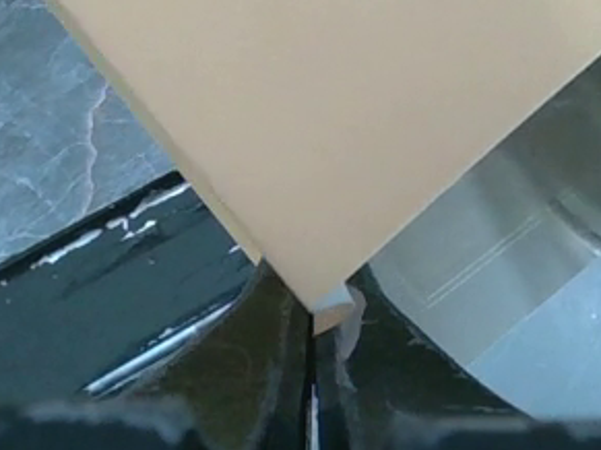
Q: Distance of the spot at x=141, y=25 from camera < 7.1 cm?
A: No.
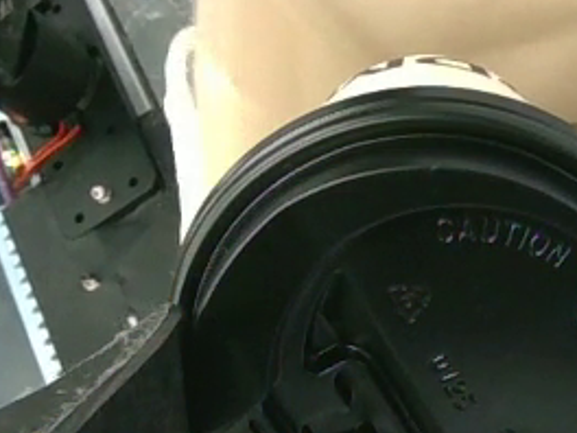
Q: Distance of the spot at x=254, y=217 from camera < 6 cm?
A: No.
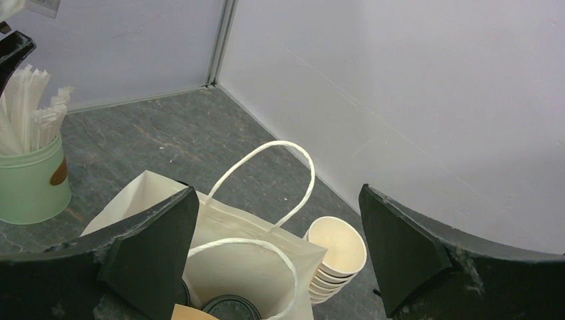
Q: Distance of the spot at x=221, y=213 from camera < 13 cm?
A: No.
